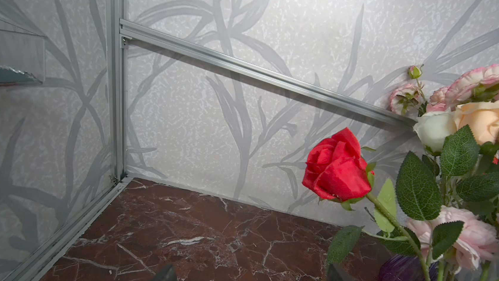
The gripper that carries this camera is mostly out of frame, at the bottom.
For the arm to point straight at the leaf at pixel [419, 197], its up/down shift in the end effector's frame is 3.7 centimeters down.
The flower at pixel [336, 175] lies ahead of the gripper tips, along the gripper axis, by 7.3 centimeters.
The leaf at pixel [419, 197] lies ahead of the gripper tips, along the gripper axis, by 10.7 centimeters.
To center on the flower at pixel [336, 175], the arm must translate right.
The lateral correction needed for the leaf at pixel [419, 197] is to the right.
